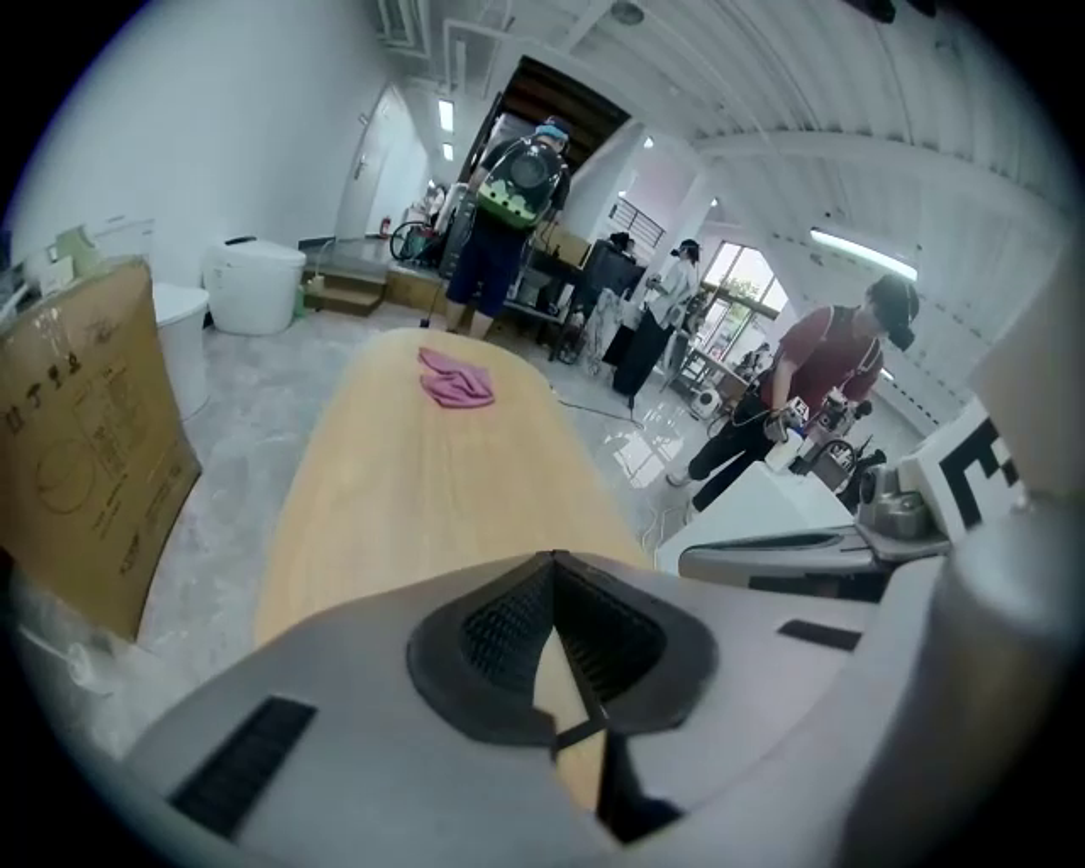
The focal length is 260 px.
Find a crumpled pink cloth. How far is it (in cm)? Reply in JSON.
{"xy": [455, 380], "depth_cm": 51.2}
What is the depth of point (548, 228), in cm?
191.7
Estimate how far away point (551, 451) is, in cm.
49.5
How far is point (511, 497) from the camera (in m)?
0.368
